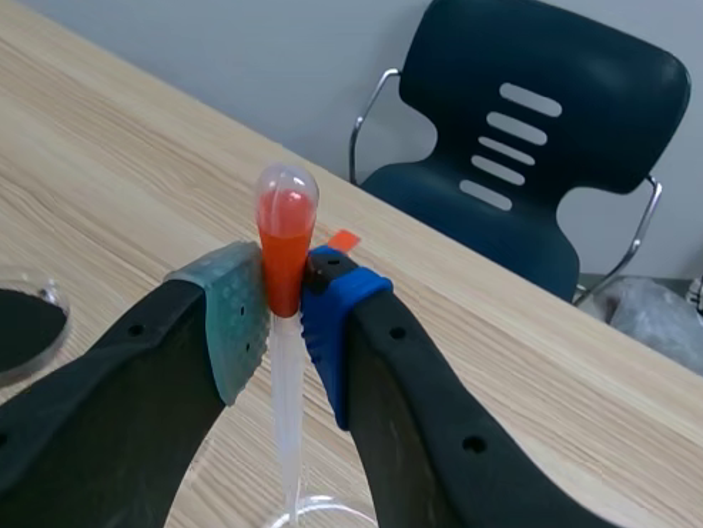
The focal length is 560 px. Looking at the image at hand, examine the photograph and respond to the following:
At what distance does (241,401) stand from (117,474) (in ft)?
0.899

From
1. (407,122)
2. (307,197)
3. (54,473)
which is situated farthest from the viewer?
(407,122)

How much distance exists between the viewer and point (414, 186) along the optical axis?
1082 mm

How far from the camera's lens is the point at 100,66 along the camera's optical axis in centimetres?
58.5

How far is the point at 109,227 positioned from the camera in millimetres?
417

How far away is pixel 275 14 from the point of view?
1.008 meters

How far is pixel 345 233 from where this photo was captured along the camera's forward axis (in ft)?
1.559

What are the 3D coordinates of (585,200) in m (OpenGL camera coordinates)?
(0.531, 0.145, -1.278)

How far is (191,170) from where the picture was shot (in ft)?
1.609

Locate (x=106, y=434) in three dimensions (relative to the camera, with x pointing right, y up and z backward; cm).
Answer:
(-3.0, -2.1, -6.7)

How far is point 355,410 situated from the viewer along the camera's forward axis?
0.326 feet

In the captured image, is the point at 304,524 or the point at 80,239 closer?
the point at 304,524

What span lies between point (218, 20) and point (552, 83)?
0.605 meters

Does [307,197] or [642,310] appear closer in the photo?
[307,197]

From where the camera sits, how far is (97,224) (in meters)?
0.417

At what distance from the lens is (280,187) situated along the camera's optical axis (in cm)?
8.8

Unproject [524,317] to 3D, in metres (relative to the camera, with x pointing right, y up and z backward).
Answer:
(0.137, -0.042, -0.449)

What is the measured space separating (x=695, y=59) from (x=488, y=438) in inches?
50.22

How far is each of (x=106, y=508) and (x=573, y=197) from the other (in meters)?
1.324

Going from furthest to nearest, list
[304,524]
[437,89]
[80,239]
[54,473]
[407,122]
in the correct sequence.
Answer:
[407,122]
[437,89]
[80,239]
[304,524]
[54,473]

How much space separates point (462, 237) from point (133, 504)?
3.155 ft

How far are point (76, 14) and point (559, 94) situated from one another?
2.890 feet

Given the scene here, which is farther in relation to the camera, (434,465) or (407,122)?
(407,122)
